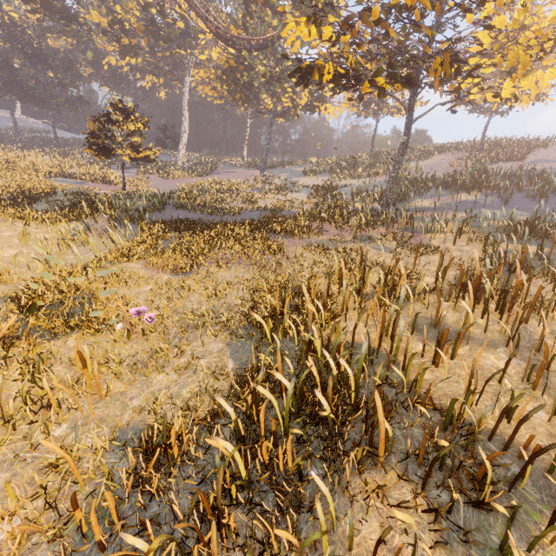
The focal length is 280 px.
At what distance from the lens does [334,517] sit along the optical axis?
3.22 m

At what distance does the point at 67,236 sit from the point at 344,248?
45.8ft

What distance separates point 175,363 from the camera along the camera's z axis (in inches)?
240

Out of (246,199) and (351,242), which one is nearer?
(351,242)

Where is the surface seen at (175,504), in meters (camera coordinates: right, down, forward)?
(-1.38, 3.06, 3.76)

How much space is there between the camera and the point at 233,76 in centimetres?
3222

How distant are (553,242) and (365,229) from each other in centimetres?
714

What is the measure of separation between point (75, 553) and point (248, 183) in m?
30.0

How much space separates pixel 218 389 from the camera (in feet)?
18.4

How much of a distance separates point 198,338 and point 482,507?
606 centimetres

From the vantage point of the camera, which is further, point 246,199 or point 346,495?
point 246,199

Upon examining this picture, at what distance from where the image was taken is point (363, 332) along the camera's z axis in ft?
22.4

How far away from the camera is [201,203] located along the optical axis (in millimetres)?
20312

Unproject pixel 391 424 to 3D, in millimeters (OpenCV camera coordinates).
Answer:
(1792, 2314, 4395)

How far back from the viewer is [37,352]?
6.35 metres

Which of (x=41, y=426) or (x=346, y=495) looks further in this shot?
(x=41, y=426)

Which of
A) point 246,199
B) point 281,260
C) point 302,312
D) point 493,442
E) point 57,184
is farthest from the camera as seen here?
point 57,184

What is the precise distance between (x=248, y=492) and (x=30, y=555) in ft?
8.59

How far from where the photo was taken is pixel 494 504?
279 centimetres

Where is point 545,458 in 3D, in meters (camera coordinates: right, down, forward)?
(3.84, 2.59, 4.00)

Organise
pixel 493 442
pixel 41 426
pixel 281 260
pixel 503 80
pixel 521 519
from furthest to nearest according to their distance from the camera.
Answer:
pixel 503 80, pixel 281 260, pixel 41 426, pixel 493 442, pixel 521 519

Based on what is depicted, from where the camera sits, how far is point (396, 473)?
12.7 ft

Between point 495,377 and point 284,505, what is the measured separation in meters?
4.70
